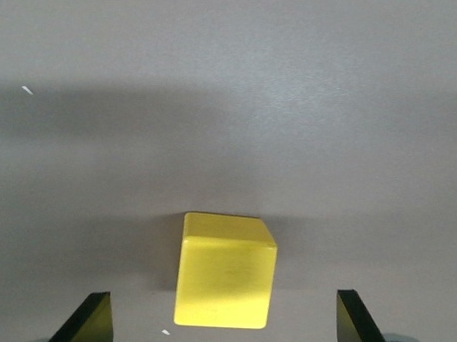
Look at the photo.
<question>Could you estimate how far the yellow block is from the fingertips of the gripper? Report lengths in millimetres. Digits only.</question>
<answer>36</answer>
